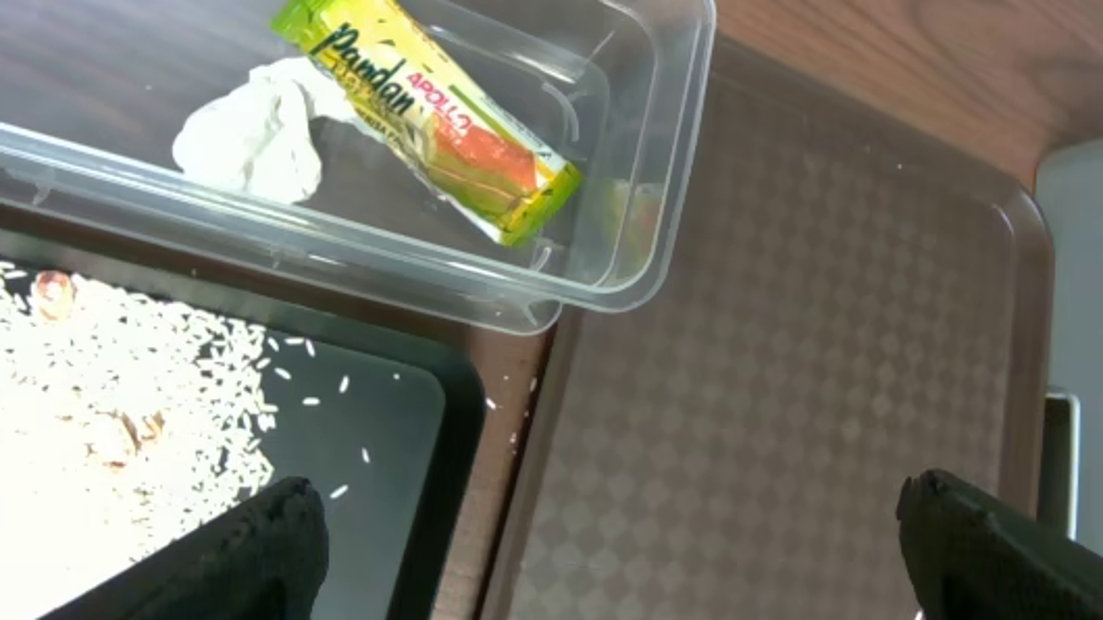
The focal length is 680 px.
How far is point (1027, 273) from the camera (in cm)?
42.6
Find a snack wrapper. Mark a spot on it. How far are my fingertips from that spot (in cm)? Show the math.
Where the fingertips would meet: at (602, 510), depth ≈ 9.5 cm
Snack wrapper: at (471, 152), depth ≈ 29.8 cm
Ahead = object depth - fingertip depth = 29.8 - 9.5 = 20.3 cm
Right of the fingertips ≈ -6.0 cm
Down from the fingertips ≈ -8.6 cm
Distance = √(ahead² + right² + down²) = √(20.3² + (-6.0)² + (-8.6)²) = 22.8 cm
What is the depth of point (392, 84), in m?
0.284
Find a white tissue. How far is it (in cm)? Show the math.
Location: (244, 148)
Opposite edges: (228, 96), (317, 184)
Apparent span = √((317 - 228)² + (184 - 96)²) = 125 px
Real span ≈ 4.5 cm
Depth = focal length · real span / apparent span = 680 · 4.5 / 125 = 24.5 cm
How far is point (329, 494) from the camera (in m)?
0.272
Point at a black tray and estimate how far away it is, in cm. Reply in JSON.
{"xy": [411, 417], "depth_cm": 28.8}
